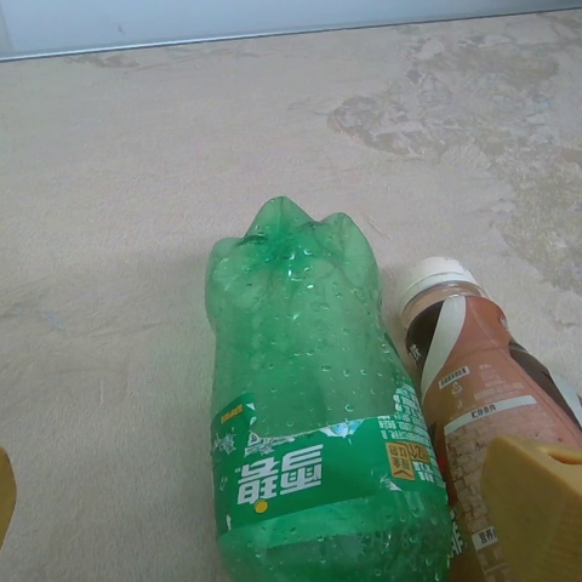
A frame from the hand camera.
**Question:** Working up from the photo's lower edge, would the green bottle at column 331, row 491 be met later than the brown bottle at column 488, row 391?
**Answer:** no

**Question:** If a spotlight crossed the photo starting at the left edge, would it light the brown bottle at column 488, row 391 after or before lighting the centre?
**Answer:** after

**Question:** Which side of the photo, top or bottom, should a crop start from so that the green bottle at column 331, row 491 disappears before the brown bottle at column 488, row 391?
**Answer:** bottom

